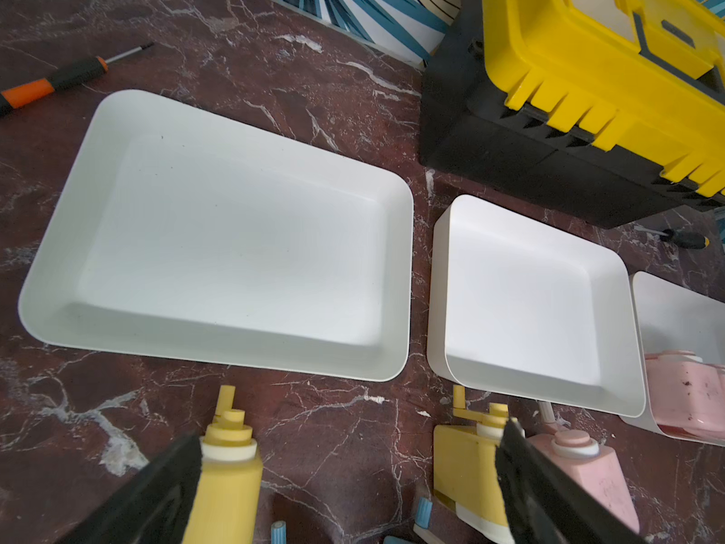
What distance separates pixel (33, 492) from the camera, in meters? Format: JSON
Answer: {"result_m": 0.185}
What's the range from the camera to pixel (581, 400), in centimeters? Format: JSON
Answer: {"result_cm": 34.6}
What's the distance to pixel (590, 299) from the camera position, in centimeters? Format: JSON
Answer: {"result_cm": 42.8}
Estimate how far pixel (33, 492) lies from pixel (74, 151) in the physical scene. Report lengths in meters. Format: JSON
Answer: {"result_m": 0.235}
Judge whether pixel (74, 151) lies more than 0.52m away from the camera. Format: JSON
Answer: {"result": false}
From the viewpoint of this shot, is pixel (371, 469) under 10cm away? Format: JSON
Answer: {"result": false}
